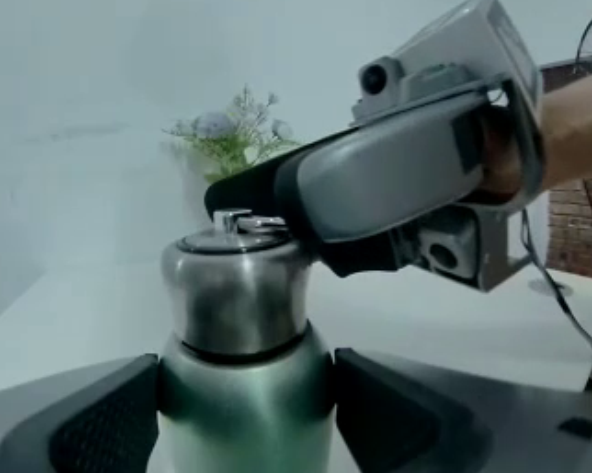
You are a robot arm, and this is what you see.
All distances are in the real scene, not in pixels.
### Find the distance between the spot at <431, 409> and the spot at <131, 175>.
Looks like 574 mm.

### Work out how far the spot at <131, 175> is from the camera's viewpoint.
Roughly 481 mm from the viewpoint.

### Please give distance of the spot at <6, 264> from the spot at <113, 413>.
Just about 608 mm.

